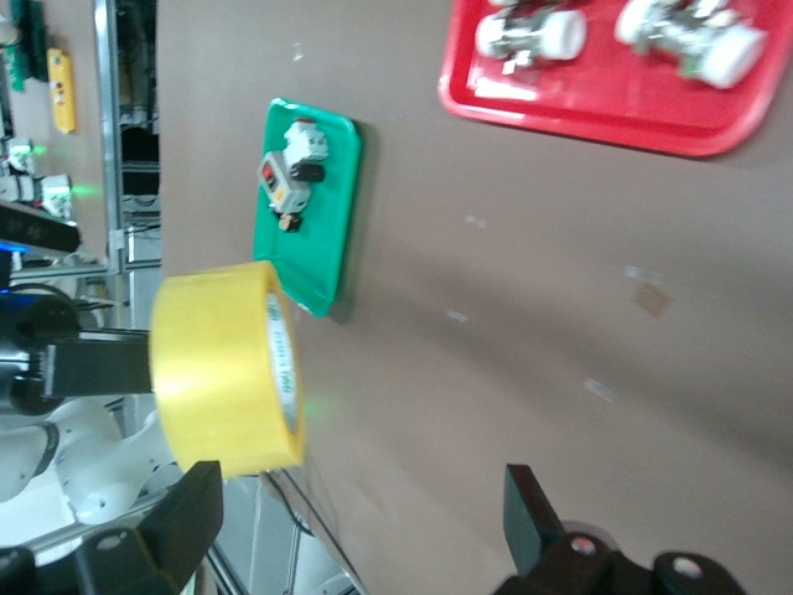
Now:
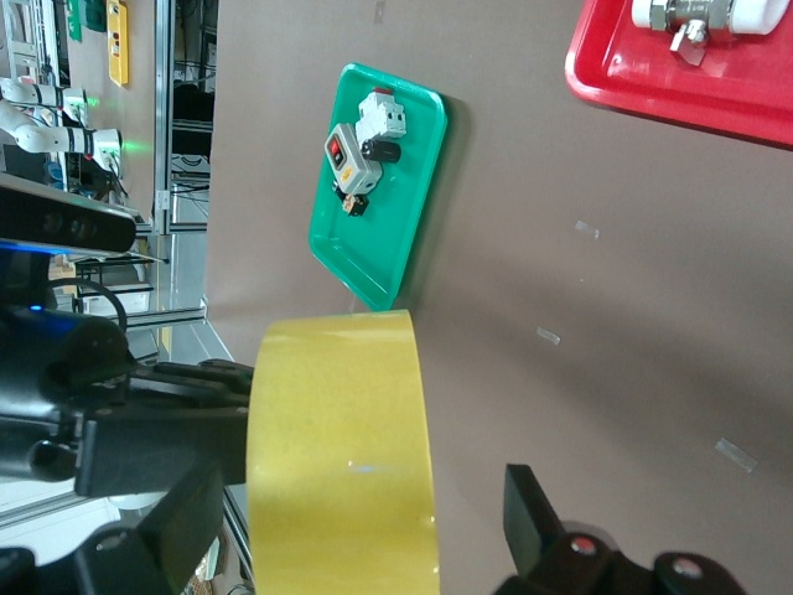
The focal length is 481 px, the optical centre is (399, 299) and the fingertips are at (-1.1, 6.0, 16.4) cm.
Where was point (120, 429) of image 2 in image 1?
[71, 354]
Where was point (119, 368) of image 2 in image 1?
[71, 333]
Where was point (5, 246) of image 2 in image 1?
out of view
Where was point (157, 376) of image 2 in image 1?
[100, 335]
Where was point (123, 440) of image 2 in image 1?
[73, 361]
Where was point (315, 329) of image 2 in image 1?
[199, 275]
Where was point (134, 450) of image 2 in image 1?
[82, 368]
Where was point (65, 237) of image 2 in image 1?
[23, 237]
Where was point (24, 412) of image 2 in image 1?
[1, 356]
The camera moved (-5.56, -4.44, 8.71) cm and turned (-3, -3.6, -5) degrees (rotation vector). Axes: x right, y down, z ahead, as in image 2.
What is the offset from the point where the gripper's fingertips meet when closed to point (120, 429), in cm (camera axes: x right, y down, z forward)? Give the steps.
In image 1: (71, 354)
Lens distortion: small
Without the rotation = (71, 354) rotated by (3, 3.6, 5) degrees = (112, 301)
Disparity in y = 301 - 429 = -128 px
Pixels from centre = 301 - 299 = 2 px
Depth = (focal length * move down - pixels from centre * move ahead) / disparity = (481 * (-4.44) - 2 * 8.71) / (-128) = (-2135.64 - 17.42) / (-128) = -2153.06 / (-128) = 16.8 cm
Right of the camera = (x - centre x) * depth / focal length = (120 - 399) * 16.8 / 481 = -9.7 cm
Down from the camera = (y - centre y) * depth / focal length = (429 - 299) * 16.8 / 481 = 4.5 cm
Offset = (right, down, depth) - fingertips = (-9.7, 4.5, 16.8) - (-1.1, 6.0, 16.4) = (-8.6, -1.5, 0.4) cm
If I closed now, would that point be between the fingertips? no
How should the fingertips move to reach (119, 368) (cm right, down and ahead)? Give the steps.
In image 1: (71, 333)
Lens distortion: small
Without the rotation = (71, 333) rotated by (3, 3.6, 5) degrees = (113, 281)
Disparity in y = 281 - 368 = -87 px
Pixels from centre = 281 - 299 = -18 px
Depth = (focal length * move down - pixels from centre * move ahead) / disparity = (481 * (-4.44) - (-18) * 8.71) / (-87) = (-2135.64 - (-156.78)) / (-87) = -1978.86 / (-87) = 22.7 cm
Right of the camera = (x - centre x) * depth / focal length = (119 - 399) * 22.7 / 481 = -13.2 cm
Down from the camera = (y - centre y) * depth / focal length = (368 - 299) * 22.7 / 481 = 3.3 cm
Offset = (right, down, depth) - fingertips = (-13.2, 3.3, 22.7) - (-1.1, 6.0, 16.4) = (-12.1, -2.7, 6.3) cm
If I closed now, would that point be between the fingertips? no
